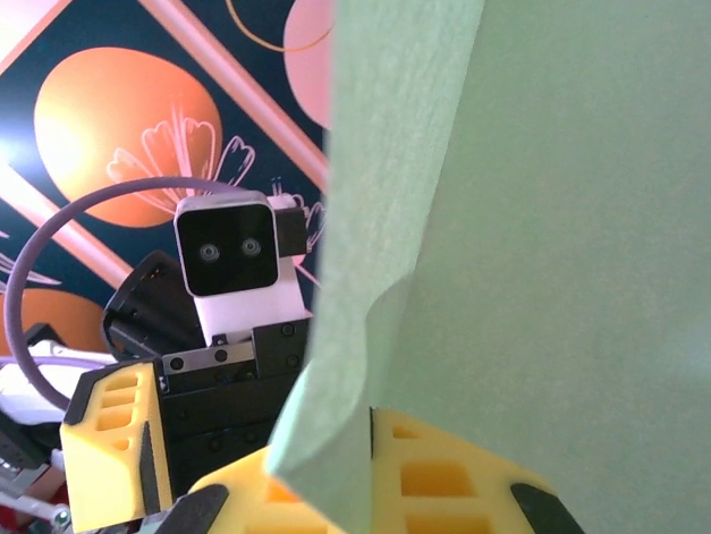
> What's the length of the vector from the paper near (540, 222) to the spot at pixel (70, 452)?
182 millimeters.
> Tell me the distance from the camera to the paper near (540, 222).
174 millimeters.
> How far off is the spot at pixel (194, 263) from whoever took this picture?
198 millimeters.
